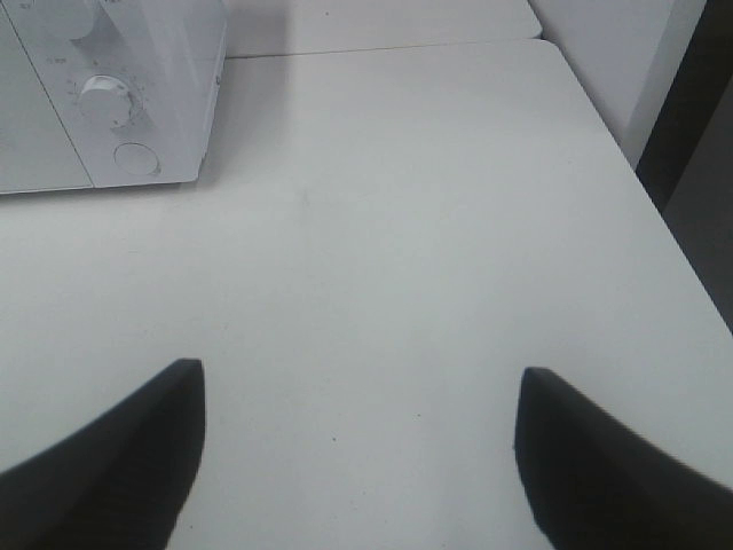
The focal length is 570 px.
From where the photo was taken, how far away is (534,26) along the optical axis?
0.708 metres

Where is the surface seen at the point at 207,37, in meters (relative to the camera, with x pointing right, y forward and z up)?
(-0.164, 0.594, 0.224)

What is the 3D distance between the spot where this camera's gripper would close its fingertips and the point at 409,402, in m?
0.265

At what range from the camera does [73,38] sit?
398 millimetres

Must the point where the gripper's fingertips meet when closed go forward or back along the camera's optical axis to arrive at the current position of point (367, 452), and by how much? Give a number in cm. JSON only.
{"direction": "forward", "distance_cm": 23.4}

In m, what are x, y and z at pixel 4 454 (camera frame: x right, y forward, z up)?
(-0.230, 0.366, -0.127)

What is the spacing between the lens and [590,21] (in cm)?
61.8

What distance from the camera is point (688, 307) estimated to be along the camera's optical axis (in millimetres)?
422

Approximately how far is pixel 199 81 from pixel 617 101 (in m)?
0.410

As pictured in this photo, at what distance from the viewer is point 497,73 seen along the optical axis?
64.1 cm

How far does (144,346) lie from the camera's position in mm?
415

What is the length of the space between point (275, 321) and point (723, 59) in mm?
972

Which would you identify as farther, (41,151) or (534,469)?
(41,151)

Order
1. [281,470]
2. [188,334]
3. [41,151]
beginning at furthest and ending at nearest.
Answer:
[41,151] → [188,334] → [281,470]

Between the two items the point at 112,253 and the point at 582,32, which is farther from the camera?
the point at 582,32

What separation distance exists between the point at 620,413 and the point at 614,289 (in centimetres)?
10.4

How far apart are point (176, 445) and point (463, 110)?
0.550m

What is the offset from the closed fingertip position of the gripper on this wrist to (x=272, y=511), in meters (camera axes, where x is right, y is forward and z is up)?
(-0.055, 0.213, -0.117)

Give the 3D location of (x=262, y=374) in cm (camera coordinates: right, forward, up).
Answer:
(-7.2, 39.5, -8.2)

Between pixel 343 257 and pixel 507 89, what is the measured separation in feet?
0.960

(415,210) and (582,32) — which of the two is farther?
(582,32)

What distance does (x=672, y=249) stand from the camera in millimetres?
462

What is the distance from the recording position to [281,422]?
0.370 metres

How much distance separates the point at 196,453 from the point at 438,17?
2.355 feet

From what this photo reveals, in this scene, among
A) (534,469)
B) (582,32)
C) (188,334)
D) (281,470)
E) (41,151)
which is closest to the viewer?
(534,469)

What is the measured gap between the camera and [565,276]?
44.4 centimetres

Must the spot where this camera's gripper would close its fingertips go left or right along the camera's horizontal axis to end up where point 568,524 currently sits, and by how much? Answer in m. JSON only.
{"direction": "right", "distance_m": 0.034}
